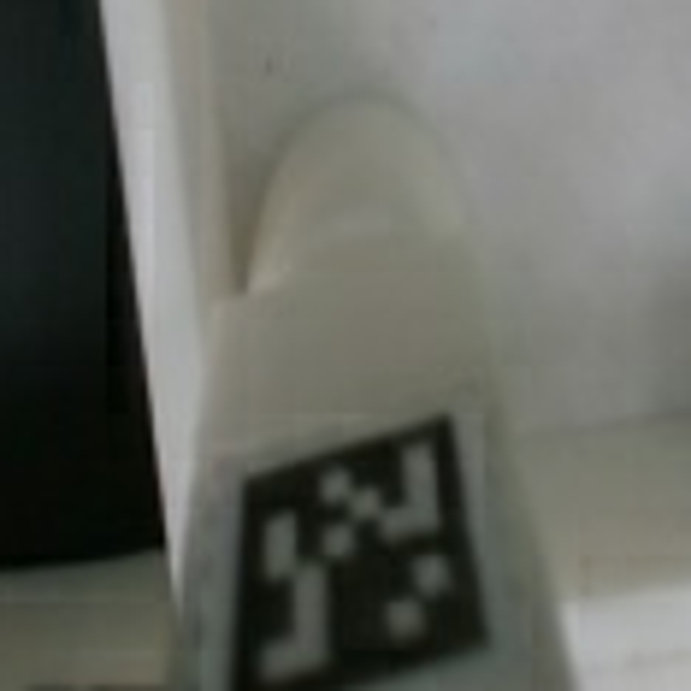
**Question:** Who's farther from the camera here, point (x=428, y=457) or point (x=552, y=534)? Answer in a sentence.
**Answer:** Of point (x=428, y=457) and point (x=552, y=534), the camera is farther from point (x=552, y=534).

**Question:** Who's farther from the camera here, point (x=144, y=268) or point (x=85, y=410)? Answer in a sentence.
**Answer:** Of point (x=144, y=268) and point (x=85, y=410), the camera is farther from point (x=85, y=410).

**Question:** Who's farther from the camera here, point (x=416, y=97) or point (x=256, y=363)? Answer in a sentence.
**Answer:** Of point (x=416, y=97) and point (x=256, y=363), the camera is farther from point (x=416, y=97).

**Question:** Distance of point (x=256, y=363) relative to point (x=416, y=97), in millimeters? Answer in a sentence.
**Answer:** The vector from point (x=416, y=97) to point (x=256, y=363) has a length of 47 millimetres.

**Question:** how about point (x=528, y=392), is it farther than 70 millimetres from the camera
True or false?
**Answer:** True

**Question:** How far from point (x=552, y=534) is point (x=428, y=457), in millimeters? Answer in a sentence.
**Answer:** Taking depth into account, point (x=428, y=457) and point (x=552, y=534) are 64 millimetres apart.

**Question:** distance point (x=144, y=268) and point (x=85, y=410)
Use millimeters. Answer in a sentence.
**Answer:** As the crow flies, point (x=144, y=268) to point (x=85, y=410) is 41 millimetres.

